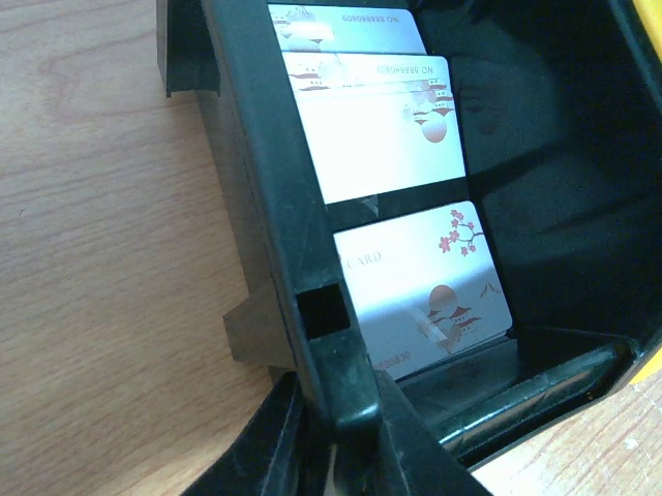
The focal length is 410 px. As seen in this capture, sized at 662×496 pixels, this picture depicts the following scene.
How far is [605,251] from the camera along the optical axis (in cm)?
13.8

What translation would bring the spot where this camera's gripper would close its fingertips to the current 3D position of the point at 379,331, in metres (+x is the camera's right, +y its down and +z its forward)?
(0.017, -0.005, 0.051)

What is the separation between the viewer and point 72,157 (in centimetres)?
12.9

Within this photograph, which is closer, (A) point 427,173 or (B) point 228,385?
(B) point 228,385

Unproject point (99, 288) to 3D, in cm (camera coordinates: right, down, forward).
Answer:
(-7.0, 1.2, 12.3)

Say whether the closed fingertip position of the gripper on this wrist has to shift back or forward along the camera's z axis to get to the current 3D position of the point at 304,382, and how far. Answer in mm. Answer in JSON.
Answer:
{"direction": "back", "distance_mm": 27}

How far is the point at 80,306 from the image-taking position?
120mm

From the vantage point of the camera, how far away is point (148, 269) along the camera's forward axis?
129mm

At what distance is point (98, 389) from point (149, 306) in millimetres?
27

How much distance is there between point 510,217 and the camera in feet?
0.549

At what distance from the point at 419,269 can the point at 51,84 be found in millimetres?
145

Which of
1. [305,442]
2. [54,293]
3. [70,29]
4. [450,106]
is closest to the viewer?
[305,442]

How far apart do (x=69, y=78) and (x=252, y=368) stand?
0.116 meters

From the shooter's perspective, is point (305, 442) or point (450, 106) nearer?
point (305, 442)

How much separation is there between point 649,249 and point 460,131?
87 mm

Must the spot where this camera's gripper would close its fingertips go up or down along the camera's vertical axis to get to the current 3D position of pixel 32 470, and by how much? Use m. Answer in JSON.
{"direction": "down", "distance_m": 0.024}

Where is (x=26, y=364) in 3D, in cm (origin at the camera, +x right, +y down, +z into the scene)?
(-8.5, 3.2, 11.3)

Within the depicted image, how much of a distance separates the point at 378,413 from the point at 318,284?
0.024 m

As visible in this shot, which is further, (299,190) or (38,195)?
(38,195)

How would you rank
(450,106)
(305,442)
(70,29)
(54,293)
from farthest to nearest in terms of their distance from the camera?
(450,106) > (70,29) > (54,293) > (305,442)

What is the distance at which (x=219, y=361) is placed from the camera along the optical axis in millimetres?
129

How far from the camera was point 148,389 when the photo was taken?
0.391ft

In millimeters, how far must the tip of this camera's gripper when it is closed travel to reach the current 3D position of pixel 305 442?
34

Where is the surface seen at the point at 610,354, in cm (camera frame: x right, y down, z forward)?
(9.3, 3.5, 13.1)

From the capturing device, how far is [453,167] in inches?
6.99

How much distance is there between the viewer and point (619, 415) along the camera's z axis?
6.95 inches

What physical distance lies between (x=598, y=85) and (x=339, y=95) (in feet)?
0.290
